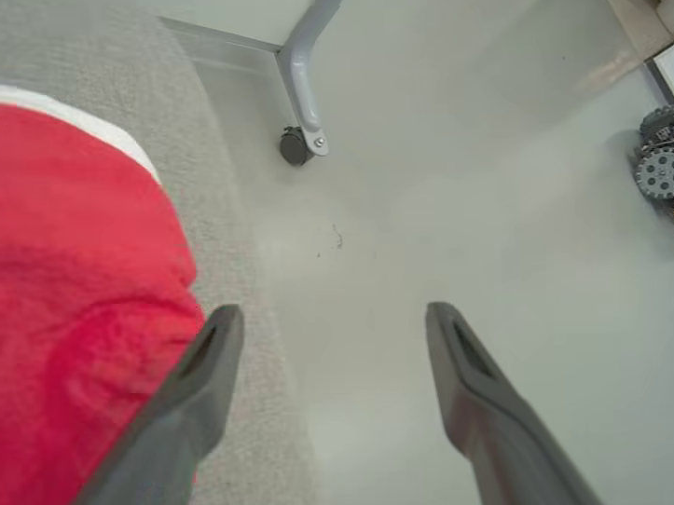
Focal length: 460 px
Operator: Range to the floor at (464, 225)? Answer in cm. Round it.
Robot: The depth is 112 cm.
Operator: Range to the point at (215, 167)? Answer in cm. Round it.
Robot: The depth is 25 cm.
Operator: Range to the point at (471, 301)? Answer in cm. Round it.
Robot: The depth is 103 cm.
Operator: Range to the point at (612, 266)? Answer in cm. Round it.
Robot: The depth is 152 cm.
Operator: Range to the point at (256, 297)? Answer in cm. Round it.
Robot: The depth is 23 cm.
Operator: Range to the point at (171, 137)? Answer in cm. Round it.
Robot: The depth is 23 cm.
